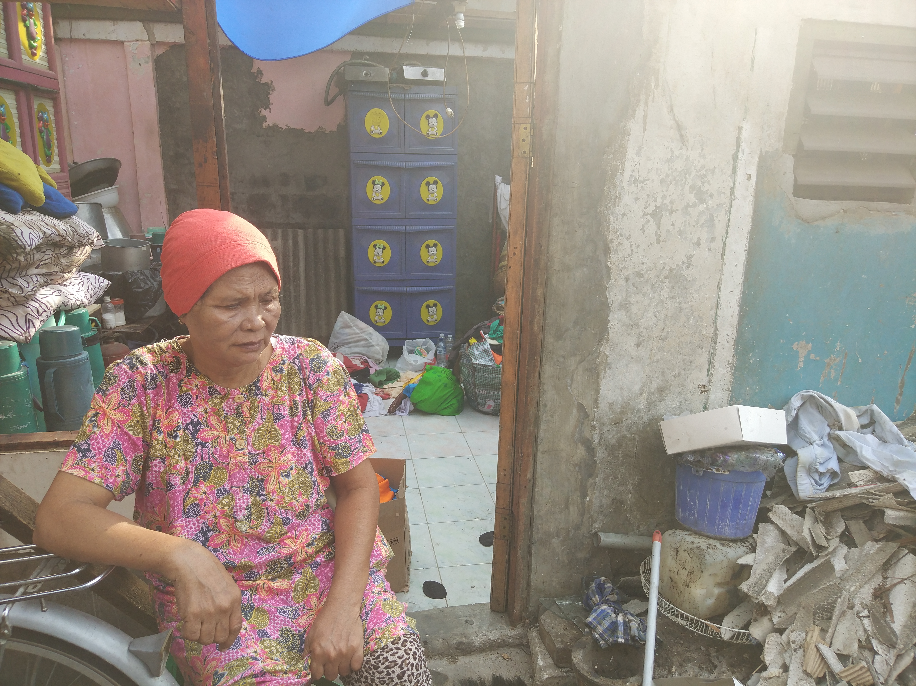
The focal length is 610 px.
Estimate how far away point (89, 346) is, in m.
2.223
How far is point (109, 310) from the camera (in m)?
2.800
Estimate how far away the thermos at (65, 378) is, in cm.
197.2
